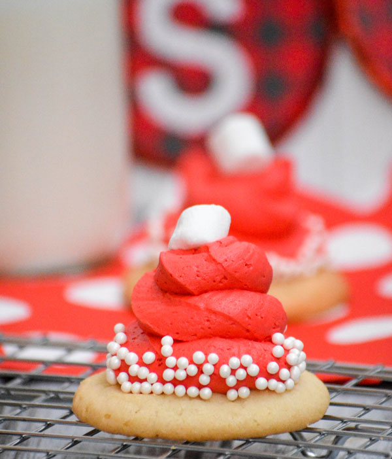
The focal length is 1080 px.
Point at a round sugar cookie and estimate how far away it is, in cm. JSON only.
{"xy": [200, 410], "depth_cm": 23.2}
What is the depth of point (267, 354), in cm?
24.0
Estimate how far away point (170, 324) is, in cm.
24.3
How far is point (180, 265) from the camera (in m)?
0.246
